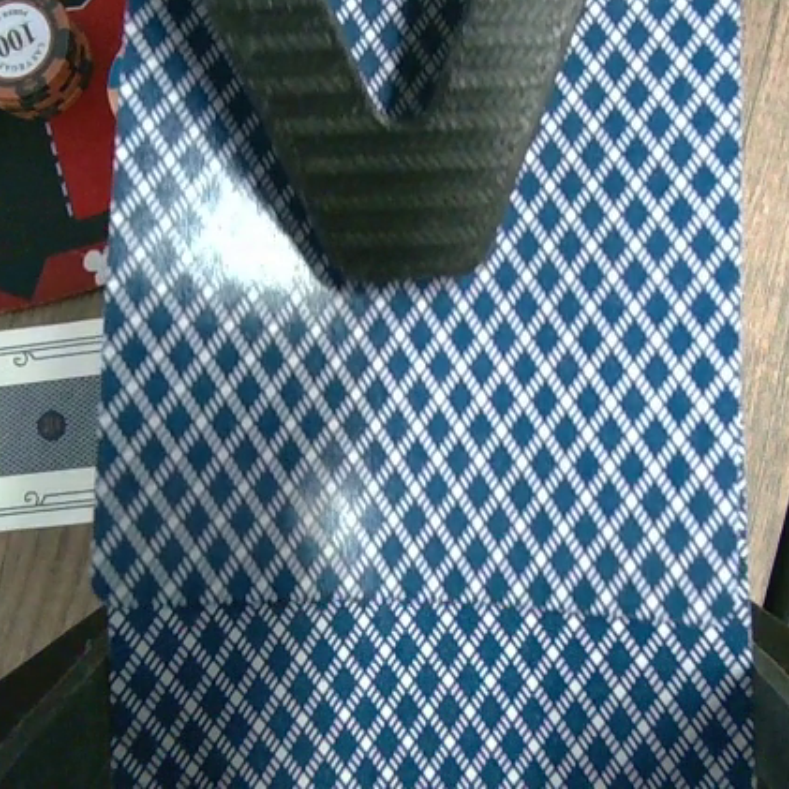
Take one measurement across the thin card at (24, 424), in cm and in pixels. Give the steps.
Physical span ~ 6.3 cm
Edges: (23, 330), (27, 526)
Apparent span = sqrt((27 - 23)**2 + (526 - 330)**2) = 196 px
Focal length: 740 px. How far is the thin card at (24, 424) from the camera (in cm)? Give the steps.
Depth = focal length * physical span / apparent span = 740 * 6.3 / 196 = 23.8 cm
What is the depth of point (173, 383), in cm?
6.8
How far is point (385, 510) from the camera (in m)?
0.068
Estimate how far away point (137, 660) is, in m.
0.067
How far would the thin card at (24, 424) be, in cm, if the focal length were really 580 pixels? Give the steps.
Depth = focal length * physical span / apparent span = 580 * 6.3 / 196 = 18.6 cm
